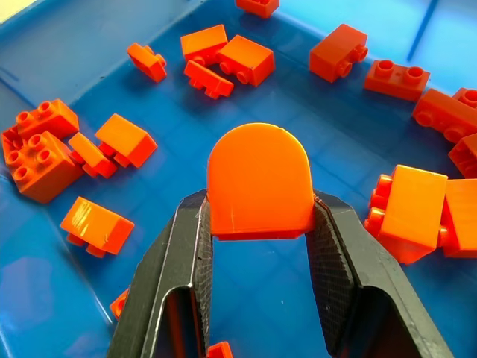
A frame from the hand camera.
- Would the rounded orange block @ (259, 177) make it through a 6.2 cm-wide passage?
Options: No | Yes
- Yes
